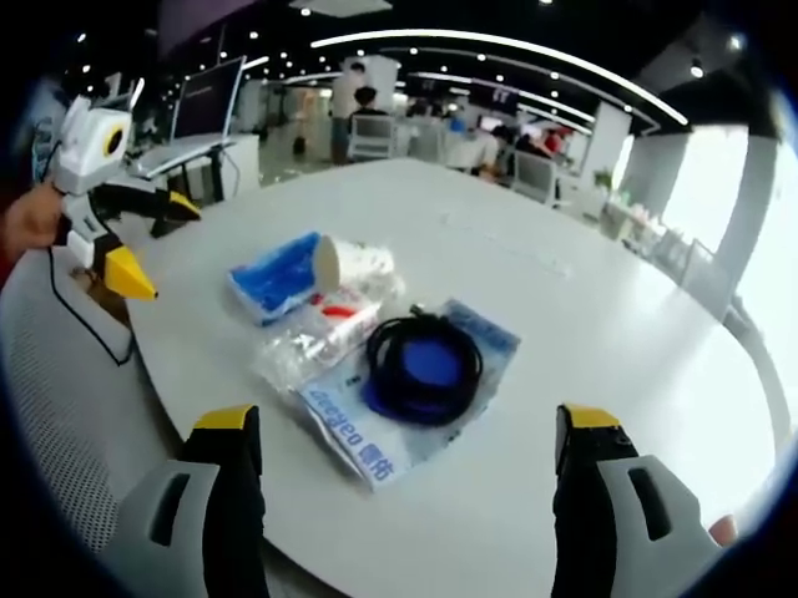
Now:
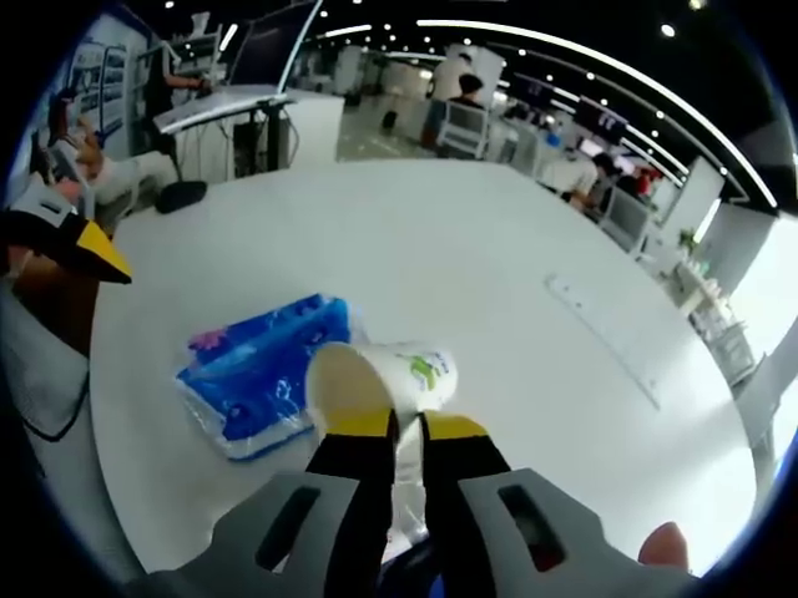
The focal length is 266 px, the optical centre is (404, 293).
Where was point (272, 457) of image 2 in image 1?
[289, 317]
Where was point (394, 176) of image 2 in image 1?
[319, 183]
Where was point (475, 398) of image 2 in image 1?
[399, 272]
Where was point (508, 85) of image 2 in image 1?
[404, 85]
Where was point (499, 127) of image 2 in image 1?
[403, 127]
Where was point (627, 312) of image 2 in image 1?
[520, 227]
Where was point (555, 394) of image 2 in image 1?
[456, 267]
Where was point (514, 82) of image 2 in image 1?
[409, 82]
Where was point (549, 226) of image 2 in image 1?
[444, 189]
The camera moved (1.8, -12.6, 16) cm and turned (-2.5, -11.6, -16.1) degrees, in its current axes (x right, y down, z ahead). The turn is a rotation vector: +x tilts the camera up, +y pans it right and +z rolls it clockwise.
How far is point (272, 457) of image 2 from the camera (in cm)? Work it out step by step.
Same point in image 1: (289, 317)
Lens distortion: too large to triangulate
Depth by eye ≈ 13.8 cm
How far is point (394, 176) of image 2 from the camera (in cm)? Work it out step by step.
Same point in image 1: (319, 183)
Lens distortion: too large to triangulate
Depth by eye ≈ 51.1 cm
